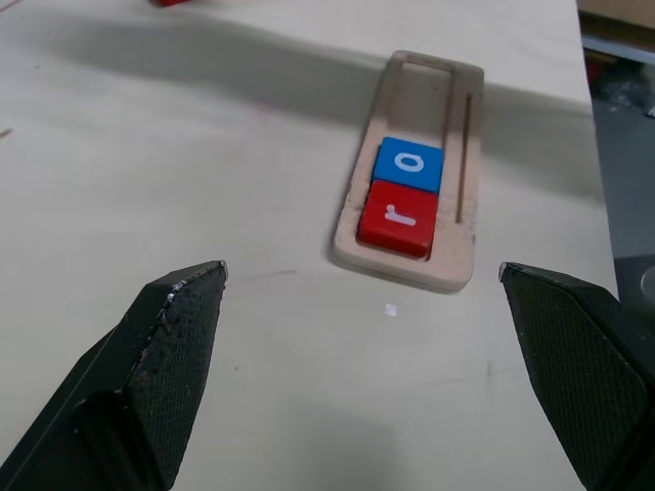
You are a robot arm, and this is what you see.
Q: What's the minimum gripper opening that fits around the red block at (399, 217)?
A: 0.029 m
